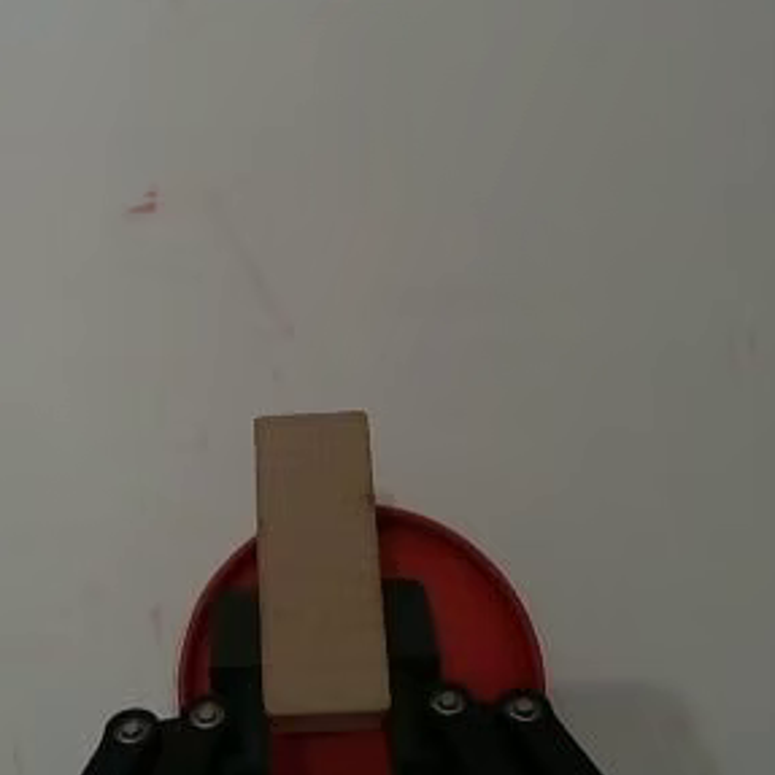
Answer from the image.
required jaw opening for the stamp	18 millimetres.
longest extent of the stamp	49 millimetres.
